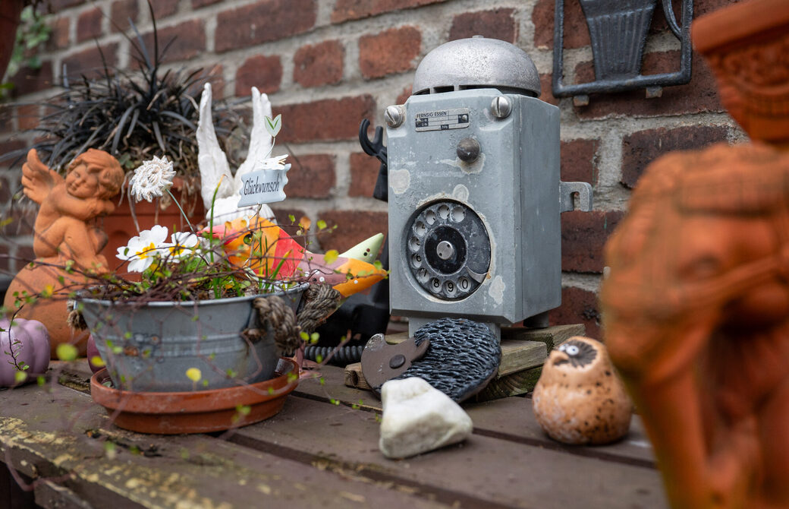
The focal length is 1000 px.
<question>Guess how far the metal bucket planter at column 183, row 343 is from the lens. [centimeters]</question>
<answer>75.5cm</answer>
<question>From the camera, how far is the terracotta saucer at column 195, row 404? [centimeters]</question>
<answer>75.9cm</answer>
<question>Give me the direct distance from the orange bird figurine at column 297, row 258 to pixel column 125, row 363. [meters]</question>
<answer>0.174m</answer>
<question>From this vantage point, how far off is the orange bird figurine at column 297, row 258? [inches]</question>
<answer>33.9in</answer>
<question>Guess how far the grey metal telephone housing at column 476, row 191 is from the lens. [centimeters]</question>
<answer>86.5cm</answer>
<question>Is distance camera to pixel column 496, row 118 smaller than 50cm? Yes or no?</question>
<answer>No</answer>
